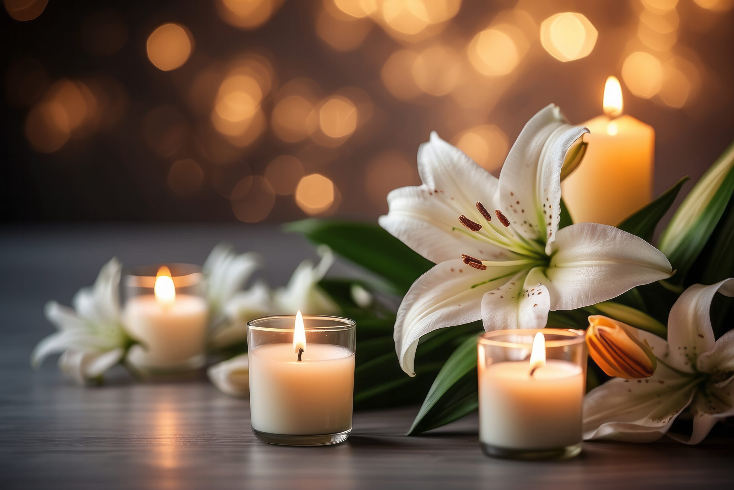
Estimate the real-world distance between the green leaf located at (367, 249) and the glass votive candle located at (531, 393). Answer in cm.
19.8 cm
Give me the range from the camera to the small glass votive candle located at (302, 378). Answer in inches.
22.2 in
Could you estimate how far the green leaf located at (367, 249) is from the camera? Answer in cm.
69.6 cm
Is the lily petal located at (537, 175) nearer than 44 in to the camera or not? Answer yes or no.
Yes
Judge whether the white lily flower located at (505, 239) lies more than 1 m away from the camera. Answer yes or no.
No
